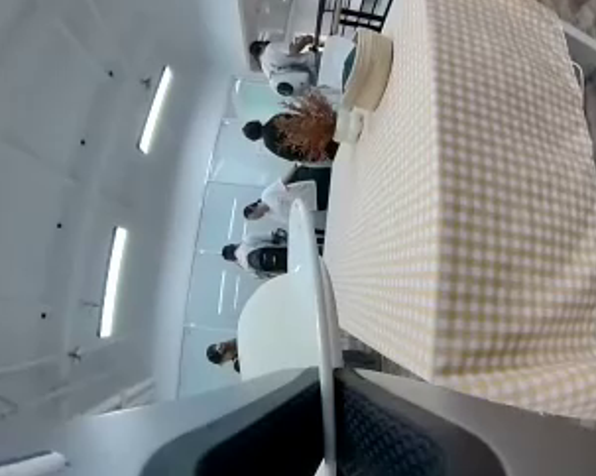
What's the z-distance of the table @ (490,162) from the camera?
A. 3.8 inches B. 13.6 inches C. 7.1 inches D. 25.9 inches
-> B
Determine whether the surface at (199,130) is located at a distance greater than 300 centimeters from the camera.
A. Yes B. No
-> A
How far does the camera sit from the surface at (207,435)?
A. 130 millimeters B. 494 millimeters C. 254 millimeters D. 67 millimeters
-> D
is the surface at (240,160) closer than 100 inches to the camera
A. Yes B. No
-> B
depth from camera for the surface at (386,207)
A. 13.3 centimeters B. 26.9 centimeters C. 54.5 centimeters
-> C
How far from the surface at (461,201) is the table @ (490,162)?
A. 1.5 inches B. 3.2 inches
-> B
